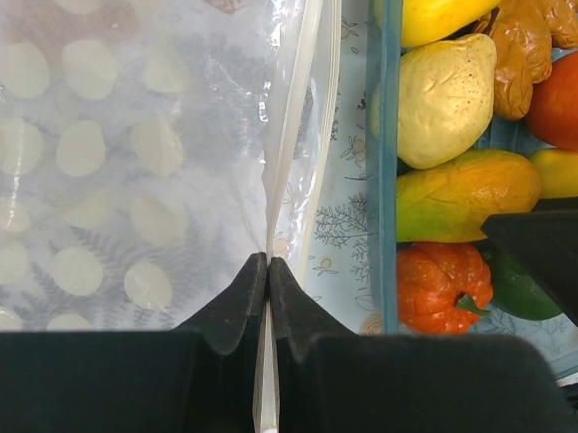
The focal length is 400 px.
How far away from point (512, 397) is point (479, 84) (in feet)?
0.776

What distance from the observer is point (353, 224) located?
1.023 ft

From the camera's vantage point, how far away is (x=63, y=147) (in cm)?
23.3

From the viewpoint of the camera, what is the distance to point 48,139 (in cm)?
22.9

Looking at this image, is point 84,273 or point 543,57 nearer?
point 84,273

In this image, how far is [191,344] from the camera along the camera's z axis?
1.29 inches

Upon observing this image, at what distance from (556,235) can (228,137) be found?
20.0 cm

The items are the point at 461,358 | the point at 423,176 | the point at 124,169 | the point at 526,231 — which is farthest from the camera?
the point at 423,176

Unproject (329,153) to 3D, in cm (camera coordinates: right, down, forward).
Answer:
(2.9, -4.6, 29.0)

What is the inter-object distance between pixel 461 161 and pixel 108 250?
24.2cm

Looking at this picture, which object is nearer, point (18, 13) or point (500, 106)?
point (18, 13)

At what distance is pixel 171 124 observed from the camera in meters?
0.250

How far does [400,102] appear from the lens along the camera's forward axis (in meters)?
0.240

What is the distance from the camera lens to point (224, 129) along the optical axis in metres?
0.261

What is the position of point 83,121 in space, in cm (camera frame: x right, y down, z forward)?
(-12.5, -5.8, 23.3)

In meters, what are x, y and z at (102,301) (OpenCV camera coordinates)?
(-0.128, 0.058, 0.263)

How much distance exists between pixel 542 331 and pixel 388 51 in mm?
363

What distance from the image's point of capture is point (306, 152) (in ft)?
0.924

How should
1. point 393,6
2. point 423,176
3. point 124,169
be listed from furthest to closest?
point 423,176 → point 124,169 → point 393,6

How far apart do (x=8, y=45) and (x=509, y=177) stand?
12.23 inches

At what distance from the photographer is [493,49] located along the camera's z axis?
24.3 cm

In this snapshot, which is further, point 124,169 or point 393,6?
point 124,169

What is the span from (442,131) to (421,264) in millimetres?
100
